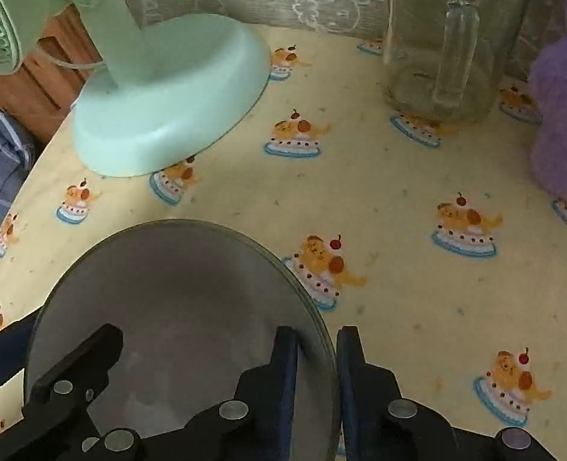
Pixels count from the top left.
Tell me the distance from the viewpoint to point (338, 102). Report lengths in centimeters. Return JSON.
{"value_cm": 23.2}

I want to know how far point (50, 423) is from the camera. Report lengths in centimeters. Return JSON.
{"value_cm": 8.0}

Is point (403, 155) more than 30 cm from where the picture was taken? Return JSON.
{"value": false}

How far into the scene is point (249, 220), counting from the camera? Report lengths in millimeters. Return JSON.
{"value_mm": 206}

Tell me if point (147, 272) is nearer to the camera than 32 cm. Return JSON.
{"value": true}

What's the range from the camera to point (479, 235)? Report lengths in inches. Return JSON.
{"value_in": 7.0}

